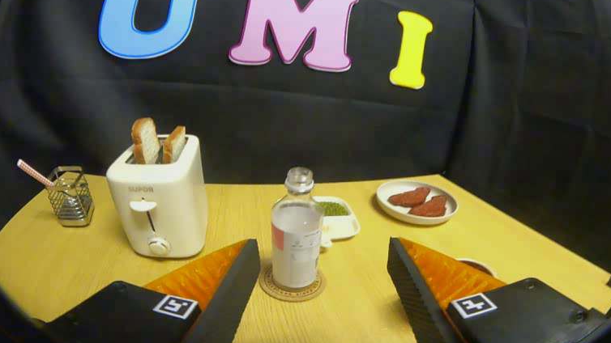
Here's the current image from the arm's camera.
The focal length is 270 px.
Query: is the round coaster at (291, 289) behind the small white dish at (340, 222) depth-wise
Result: no
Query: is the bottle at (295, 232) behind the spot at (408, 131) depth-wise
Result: no
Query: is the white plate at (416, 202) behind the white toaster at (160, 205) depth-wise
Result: yes
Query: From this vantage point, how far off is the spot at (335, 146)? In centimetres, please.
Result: Roughly 81.1 centimetres from the viewpoint.
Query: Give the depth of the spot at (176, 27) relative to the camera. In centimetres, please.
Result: It's about 50.9 centimetres away.
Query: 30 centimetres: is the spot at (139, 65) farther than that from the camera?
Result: yes
